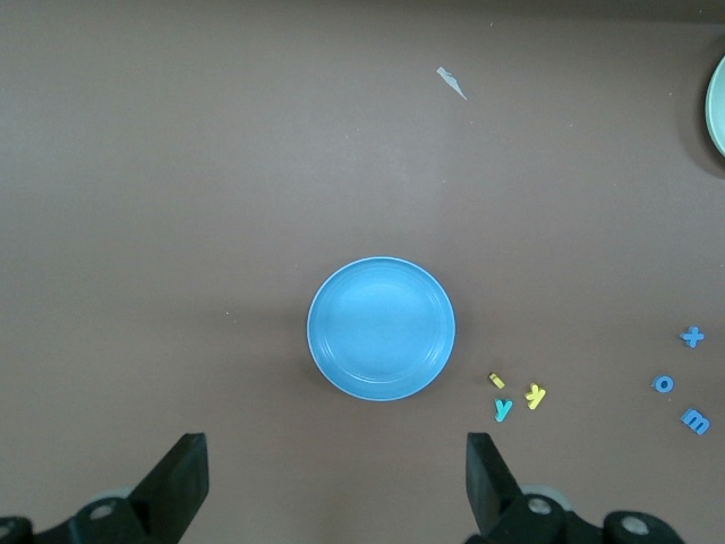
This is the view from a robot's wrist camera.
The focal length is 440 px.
* **finger-to-blue plate seen at [381, 322] gap (mm):** 443
